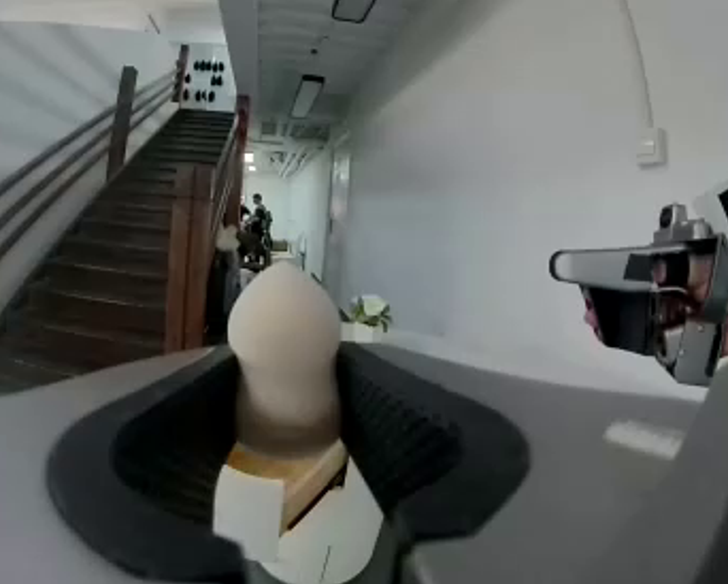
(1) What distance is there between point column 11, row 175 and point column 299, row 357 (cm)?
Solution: That's roughly 250.1 cm.
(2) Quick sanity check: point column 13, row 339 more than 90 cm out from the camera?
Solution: yes
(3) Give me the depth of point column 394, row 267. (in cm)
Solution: Estimated at 236.8 cm.
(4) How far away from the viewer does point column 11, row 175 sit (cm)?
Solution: About 118.0 cm from the camera.
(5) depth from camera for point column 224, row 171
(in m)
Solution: That's 2.076 m.
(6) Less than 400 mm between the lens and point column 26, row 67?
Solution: no
